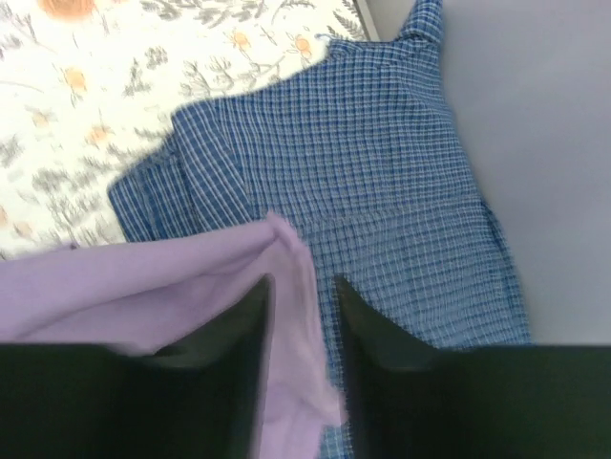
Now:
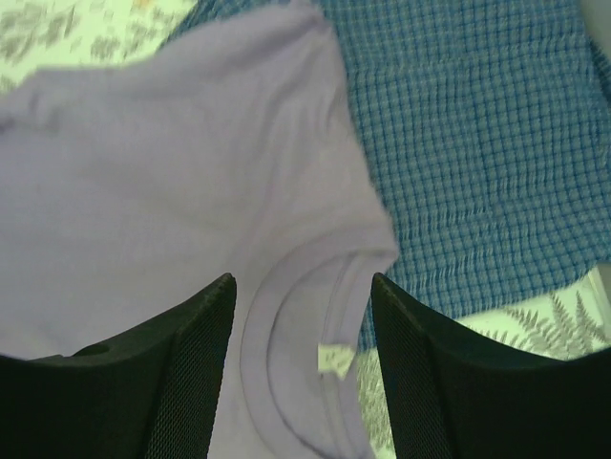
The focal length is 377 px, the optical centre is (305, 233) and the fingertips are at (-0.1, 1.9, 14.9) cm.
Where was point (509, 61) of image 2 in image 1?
[428, 214]
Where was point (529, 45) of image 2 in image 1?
[441, 201]
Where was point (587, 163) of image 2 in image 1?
[486, 296]
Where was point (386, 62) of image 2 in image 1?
[334, 213]
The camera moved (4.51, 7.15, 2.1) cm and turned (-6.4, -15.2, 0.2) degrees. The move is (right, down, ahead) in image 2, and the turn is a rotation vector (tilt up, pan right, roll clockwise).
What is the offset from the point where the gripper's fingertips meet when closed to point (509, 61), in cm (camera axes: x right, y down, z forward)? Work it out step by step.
Same point in image 1: (428, 214)
Lens distortion: small
Without the rotation = (428, 214) rotated by (6.4, 15.2, -0.2) degrees = (555, 165)
Parallax in y = 165 - 61 = 104 px
Pixels from centre = 165 - 233 = -68 px
Depth = (focal length * move down - pixels from centre * move ahead) / parallax = (377 * 7.15 - (-68) * 2.1) / 104 = (2695.55 - (-142.8)) / 104 = 2838.35 / 104 = 27.3 cm
Right of the camera: about 15.0 cm
Down from the camera: about -12.6 cm
From the fingertips = (right, down, depth) - fingertips = (15.0, -12.6, 27.3) - (-0.1, 1.9, 14.9) = (15.1, -14.5, 12.4) cm
Would the fingertips close on that exact spot? no
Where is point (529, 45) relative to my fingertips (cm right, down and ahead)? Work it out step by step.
Same point in image 1: (441, 201)
Lens distortion: small
Without the rotation = (441, 201) rotated by (6.4, 15.2, -0.2) degrees = (573, 149)
Parallax in y = 149 - 45 = 104 px
Pixels from centre = 149 - 233 = -84 px
Depth = (focal length * move down - pixels from centre * move ahead) / parallax = (377 * 7.15 - (-84) * 2.1) / 104 = (2695.55 - (-176.4)) / 104 = 2871.95 / 104 = 27.6 cm
Right of the camera: about 16.6 cm
Down from the camera: about -14.0 cm
From the fingertips = (right, down, depth) - fingertips = (16.6, -14.0, 27.6) - (-0.1, 1.9, 14.9) = (16.7, -15.9, 12.7) cm
Would the fingertips close on that exact spot? no
